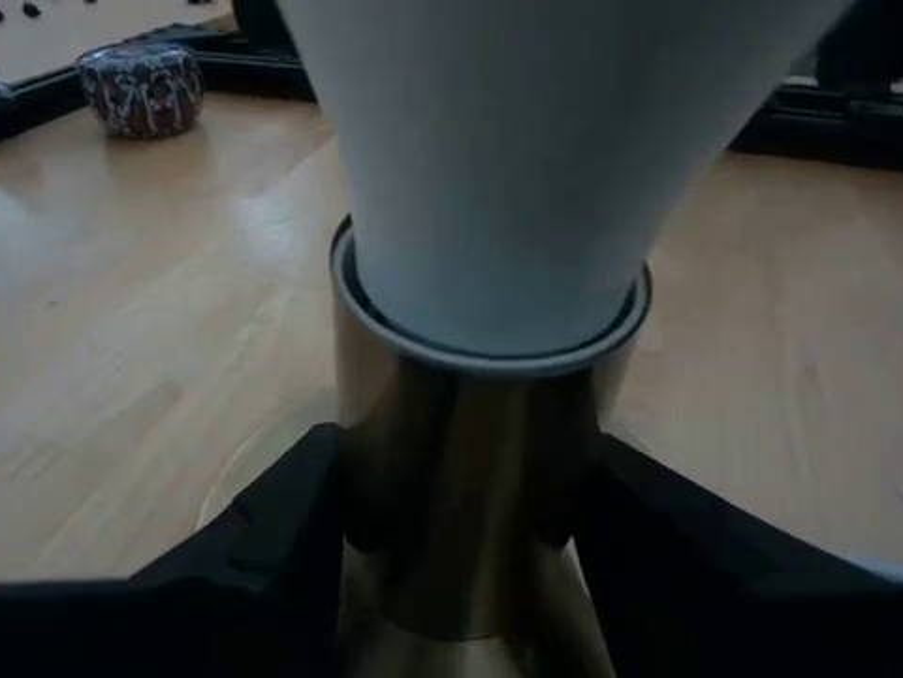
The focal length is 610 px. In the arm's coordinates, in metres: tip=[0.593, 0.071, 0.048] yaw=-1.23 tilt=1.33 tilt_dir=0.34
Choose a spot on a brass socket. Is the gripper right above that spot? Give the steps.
Brass socket: at (467, 492)
Going straight down, the gripper lands at: (451, 526)
Offset right in the image ≈ -0.003 m
Offset up in the image ≈ -0.029 m, ignoring height (the point only appears above the landing spot because of the viewpoint)
Image right, in the arm's axes = (cos(yaw), sin(yaw)) = (cos(-1.23), sin(-1.23)) = (0.334, -0.942)
Image up, in the arm's axes = (-sin(yaw), cos(yaw)) = (0.942, 0.334)
Move = offset right · image right + offset up · image up = -0.003 · (0.334, -0.942) + (-0.029) · (0.942, 0.334) = (-0.028, -0.007) m
Target = tip + move = (0.593, 0.071) + (-0.028, -0.007) = (0.565, 0.064) m
Length of the move = √((-0.028)² + (-0.007)²) = 0.029 m
Lined up (within 0.02 m)? 0.029 ≥ 0.02, so no
